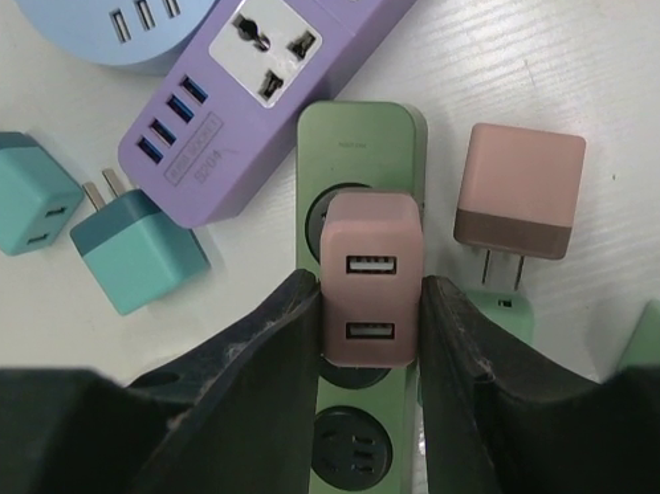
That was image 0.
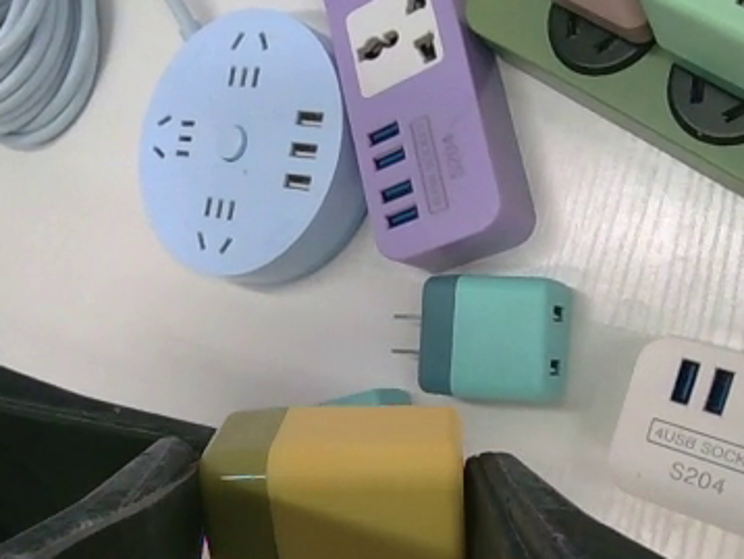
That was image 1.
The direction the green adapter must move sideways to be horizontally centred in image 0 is right.
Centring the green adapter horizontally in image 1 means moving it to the left.
